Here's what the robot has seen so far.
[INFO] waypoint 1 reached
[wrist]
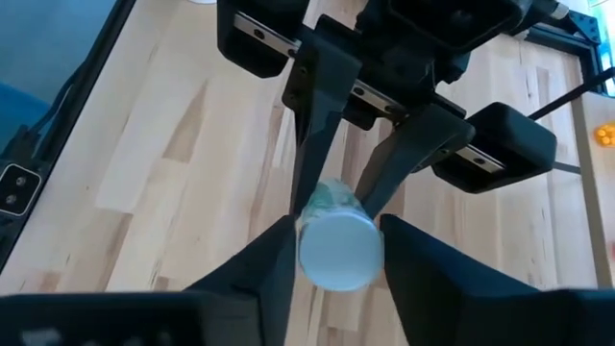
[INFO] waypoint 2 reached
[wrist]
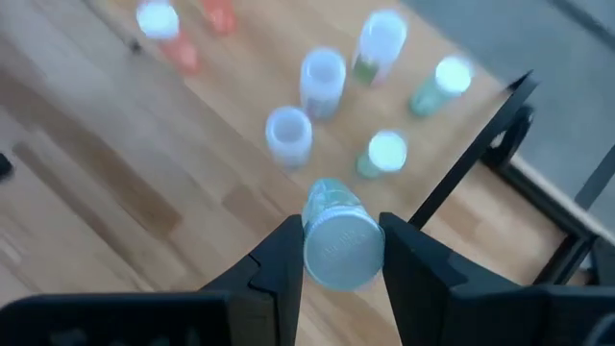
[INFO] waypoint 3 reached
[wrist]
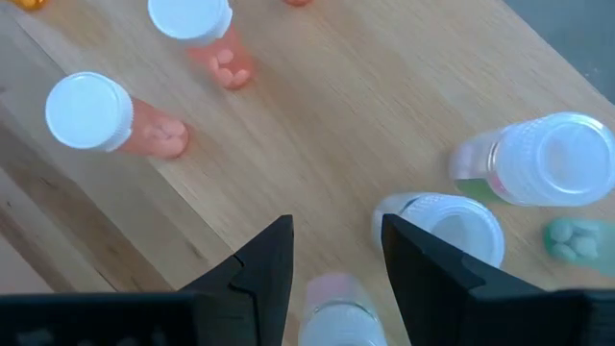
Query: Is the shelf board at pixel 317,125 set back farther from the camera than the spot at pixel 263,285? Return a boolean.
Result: true
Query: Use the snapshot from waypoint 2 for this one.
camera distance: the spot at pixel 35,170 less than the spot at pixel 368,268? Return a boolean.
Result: false
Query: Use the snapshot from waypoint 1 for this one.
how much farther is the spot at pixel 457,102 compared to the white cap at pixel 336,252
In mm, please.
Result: 372
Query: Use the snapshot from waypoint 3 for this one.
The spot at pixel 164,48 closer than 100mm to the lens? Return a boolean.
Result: false
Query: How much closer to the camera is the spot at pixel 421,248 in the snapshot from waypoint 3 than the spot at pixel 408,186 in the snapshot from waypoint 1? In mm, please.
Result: 330
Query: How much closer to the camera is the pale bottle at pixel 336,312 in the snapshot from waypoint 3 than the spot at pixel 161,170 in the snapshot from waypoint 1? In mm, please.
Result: 246
